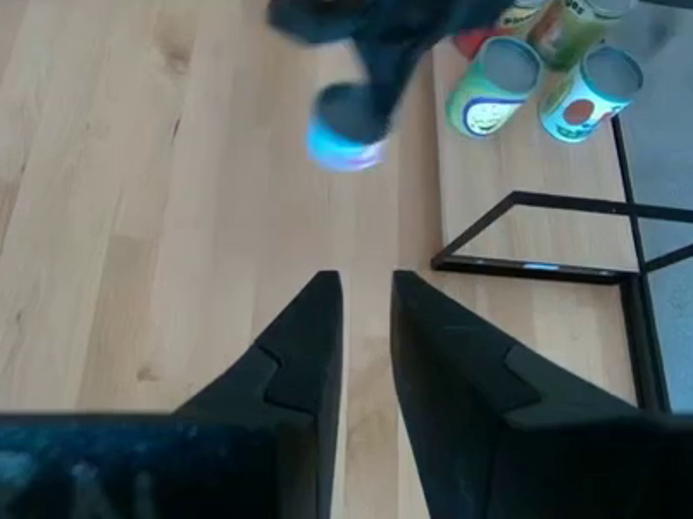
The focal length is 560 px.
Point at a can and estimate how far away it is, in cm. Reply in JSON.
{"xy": [588, 99], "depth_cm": 53.5}
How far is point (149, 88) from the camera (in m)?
0.603
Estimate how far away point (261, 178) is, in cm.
58.0
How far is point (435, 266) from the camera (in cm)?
56.0
